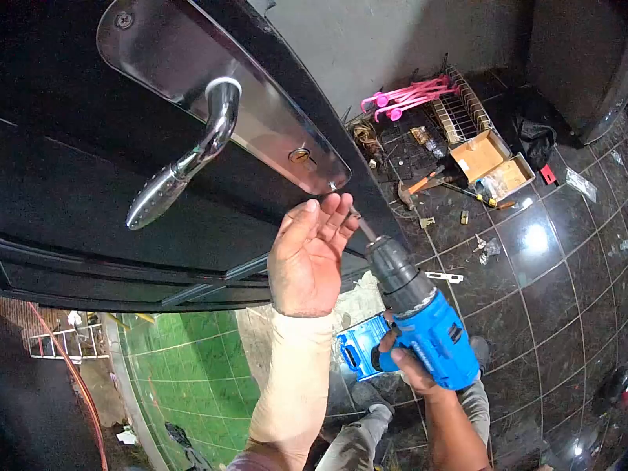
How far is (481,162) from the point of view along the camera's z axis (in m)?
0.868

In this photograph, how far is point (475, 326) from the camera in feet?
2.640

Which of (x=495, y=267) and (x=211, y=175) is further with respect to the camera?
(x=495, y=267)

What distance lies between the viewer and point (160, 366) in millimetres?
1655

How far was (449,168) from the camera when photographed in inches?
37.66

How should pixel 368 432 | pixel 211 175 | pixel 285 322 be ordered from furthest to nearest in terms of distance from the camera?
pixel 368 432, pixel 211 175, pixel 285 322

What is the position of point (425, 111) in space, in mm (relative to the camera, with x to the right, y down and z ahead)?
(551, -621, 1000)

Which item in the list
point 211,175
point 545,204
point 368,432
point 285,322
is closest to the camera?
point 285,322

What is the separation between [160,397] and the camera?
159.5cm

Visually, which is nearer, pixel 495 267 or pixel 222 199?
pixel 222 199

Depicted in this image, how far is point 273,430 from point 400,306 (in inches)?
8.84

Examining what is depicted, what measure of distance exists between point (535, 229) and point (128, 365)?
3.728 metres

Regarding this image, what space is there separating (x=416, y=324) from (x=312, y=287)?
10.4 centimetres

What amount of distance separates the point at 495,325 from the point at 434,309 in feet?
3.058

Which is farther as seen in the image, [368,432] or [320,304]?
[368,432]

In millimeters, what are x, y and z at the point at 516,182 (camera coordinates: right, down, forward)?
(923, -248, 800)

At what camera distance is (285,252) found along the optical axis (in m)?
0.225

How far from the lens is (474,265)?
0.857 meters

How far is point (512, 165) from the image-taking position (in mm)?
808

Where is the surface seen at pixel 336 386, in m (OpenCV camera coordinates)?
(0.109, 0.780, 1.071)

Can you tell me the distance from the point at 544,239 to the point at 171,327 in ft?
8.194

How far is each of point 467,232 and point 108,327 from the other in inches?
135.55

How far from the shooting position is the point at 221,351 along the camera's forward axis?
1367mm
